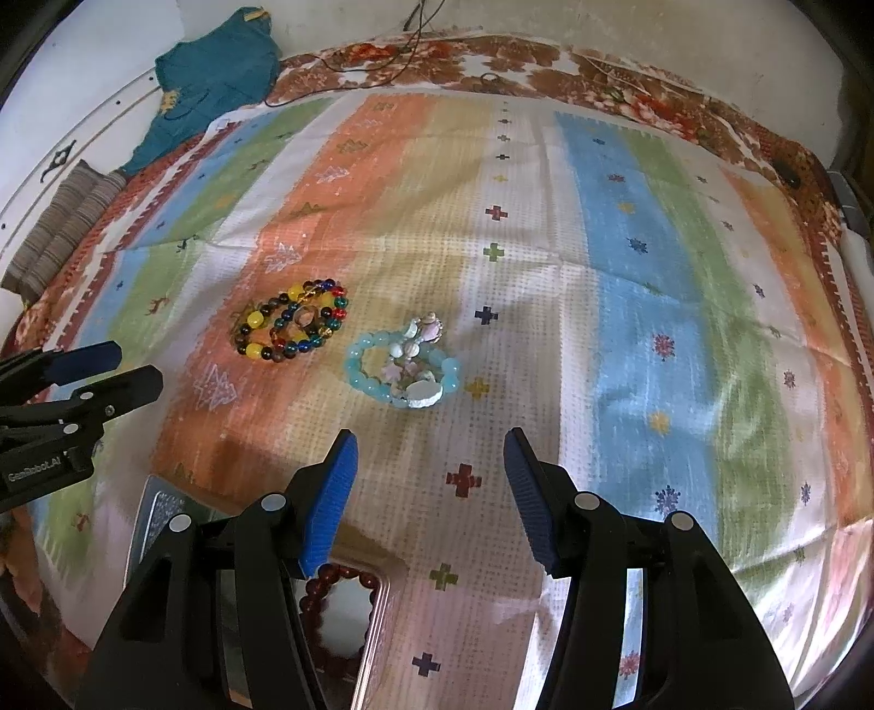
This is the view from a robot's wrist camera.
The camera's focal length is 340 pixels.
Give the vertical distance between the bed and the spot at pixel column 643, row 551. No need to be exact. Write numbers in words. Five inches.
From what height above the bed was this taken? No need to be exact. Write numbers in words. Eight inches.
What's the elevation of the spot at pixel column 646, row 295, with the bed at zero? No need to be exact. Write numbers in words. Zero inches.
